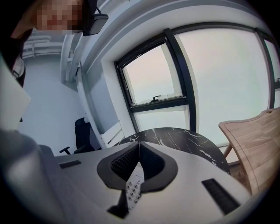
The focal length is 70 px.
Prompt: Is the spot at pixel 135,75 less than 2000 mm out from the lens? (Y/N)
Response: Y.

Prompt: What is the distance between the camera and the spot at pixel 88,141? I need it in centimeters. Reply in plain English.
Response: The depth of the spot at pixel 88,141 is 102.8 cm.

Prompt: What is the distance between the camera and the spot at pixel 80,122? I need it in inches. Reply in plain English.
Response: Relative to the camera, the spot at pixel 80,122 sits at a depth of 45.0 in.

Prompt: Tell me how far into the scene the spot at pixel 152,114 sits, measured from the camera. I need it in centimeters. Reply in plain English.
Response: The spot at pixel 152,114 appears at a camera distance of 104.8 cm.

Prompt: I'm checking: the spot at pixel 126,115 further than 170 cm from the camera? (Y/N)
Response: N.

